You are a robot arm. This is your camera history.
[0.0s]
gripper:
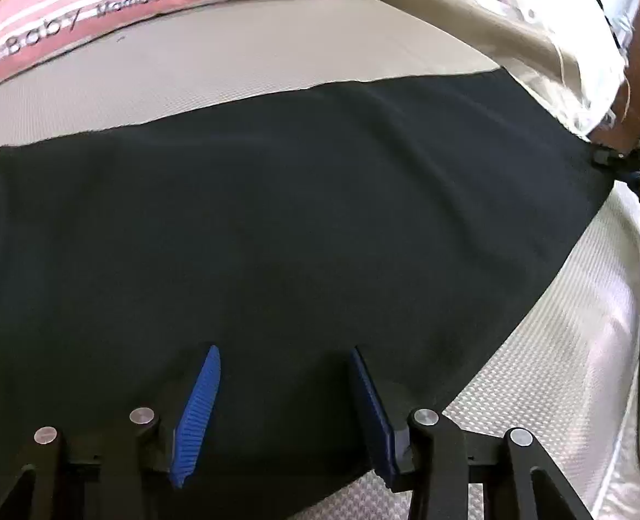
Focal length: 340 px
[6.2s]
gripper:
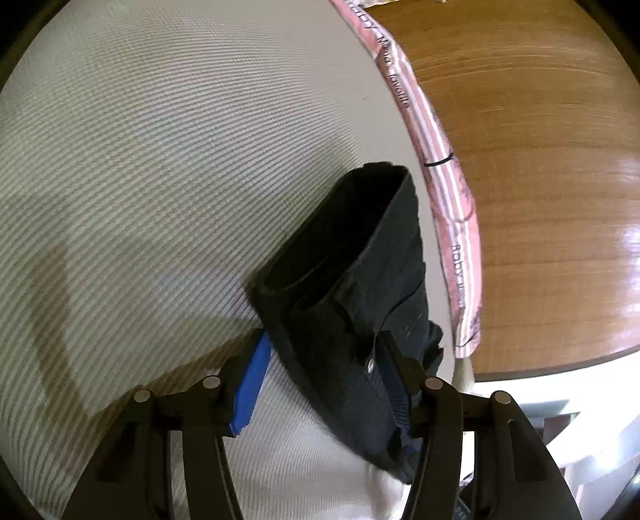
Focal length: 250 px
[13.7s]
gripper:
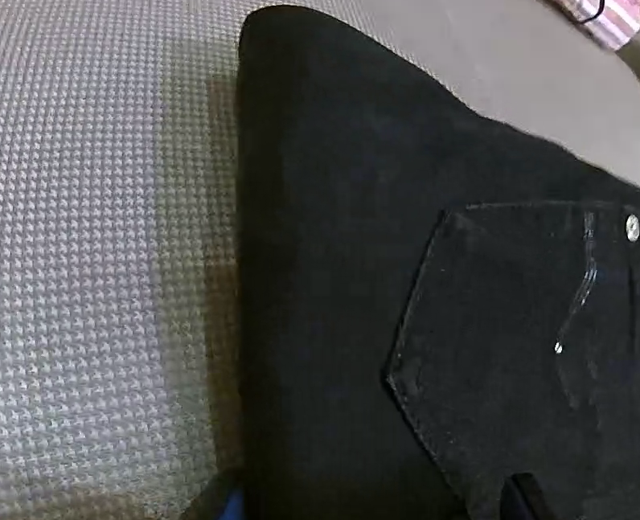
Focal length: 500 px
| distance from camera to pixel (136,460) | 104 mm |
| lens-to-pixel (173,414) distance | 113 mm |
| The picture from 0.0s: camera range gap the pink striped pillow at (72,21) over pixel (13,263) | 108 mm |
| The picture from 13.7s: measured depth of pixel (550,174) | 159 mm |
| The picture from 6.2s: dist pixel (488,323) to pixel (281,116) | 992 mm |
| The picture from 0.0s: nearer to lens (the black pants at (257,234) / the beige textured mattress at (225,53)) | the black pants |
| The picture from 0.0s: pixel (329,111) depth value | 217 mm |
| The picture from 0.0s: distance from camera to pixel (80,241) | 133 mm |
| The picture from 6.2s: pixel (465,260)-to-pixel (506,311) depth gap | 207 mm |
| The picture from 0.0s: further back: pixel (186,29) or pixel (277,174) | pixel (186,29) |
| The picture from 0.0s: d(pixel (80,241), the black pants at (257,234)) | 89 mm |
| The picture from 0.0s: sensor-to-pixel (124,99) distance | 205 mm |
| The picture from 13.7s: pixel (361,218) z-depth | 126 mm |
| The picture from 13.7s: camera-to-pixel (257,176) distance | 124 mm |
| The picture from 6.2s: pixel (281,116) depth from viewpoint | 149 mm |
